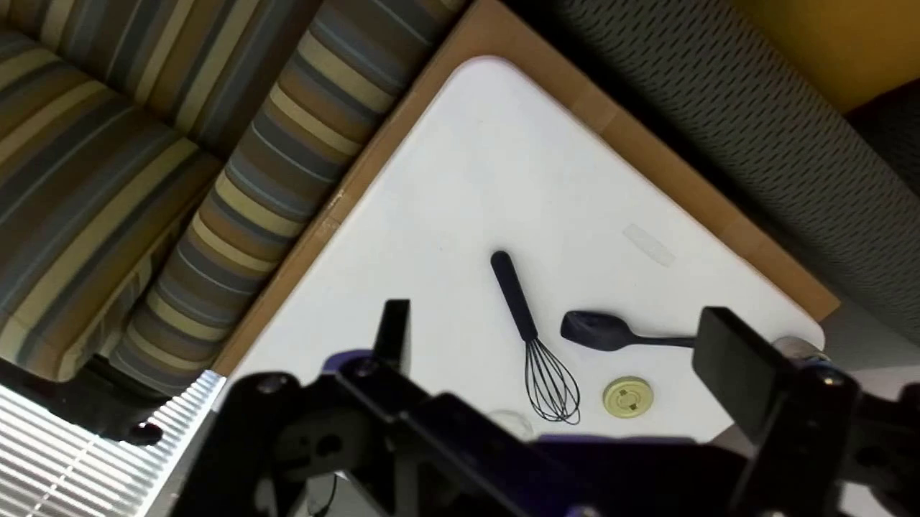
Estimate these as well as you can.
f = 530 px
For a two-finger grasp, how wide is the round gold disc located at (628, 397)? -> 6.9 centimetres
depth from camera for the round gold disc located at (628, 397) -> 71.6 centimetres
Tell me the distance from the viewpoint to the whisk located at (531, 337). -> 66.3 centimetres
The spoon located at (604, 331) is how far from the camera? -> 65.6 centimetres
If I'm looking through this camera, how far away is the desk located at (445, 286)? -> 65.6 centimetres
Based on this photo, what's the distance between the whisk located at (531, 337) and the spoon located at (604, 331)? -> 9.0 centimetres
